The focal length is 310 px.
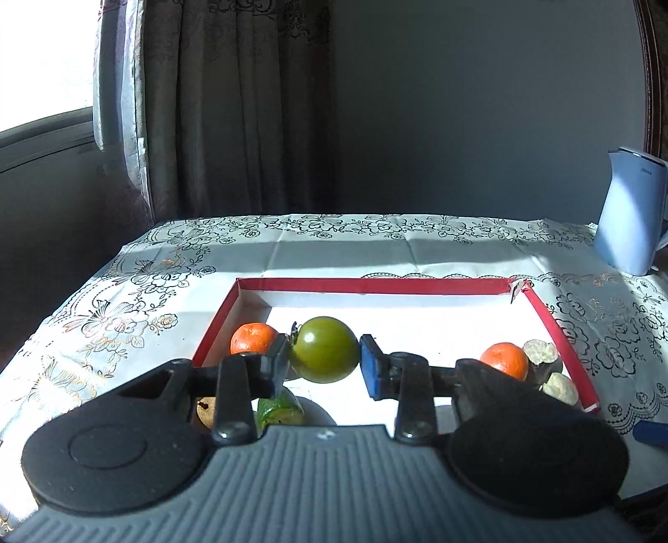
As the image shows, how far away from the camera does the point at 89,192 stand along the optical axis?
583 millimetres

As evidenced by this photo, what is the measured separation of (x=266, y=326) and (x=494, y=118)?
1244 millimetres

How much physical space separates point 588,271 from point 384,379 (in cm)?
51.5

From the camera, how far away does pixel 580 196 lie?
1.01 meters

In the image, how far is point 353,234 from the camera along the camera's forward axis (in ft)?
1.69

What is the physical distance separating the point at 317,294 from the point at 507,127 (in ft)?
3.88

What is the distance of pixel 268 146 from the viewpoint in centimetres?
86.3

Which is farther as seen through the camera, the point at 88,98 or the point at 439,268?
the point at 88,98

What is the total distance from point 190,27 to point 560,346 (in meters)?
0.84

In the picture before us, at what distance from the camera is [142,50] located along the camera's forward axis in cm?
44.2

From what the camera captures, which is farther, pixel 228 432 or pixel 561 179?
pixel 561 179

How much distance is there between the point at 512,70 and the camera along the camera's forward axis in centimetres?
91.6

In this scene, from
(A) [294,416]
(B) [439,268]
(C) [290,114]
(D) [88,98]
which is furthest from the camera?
(C) [290,114]

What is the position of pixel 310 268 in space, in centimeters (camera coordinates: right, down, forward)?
(-2.0, 0.4, 41.0)

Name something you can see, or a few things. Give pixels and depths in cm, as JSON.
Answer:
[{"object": "green tomato", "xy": [326, 348], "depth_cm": 12.8}, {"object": "red-walled tray", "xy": [372, 286], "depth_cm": 31.8}]

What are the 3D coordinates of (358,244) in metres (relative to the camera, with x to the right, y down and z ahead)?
(0.049, -0.032, 0.473)

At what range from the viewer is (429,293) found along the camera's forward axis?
0.32 m

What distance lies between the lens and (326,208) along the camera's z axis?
1334 mm
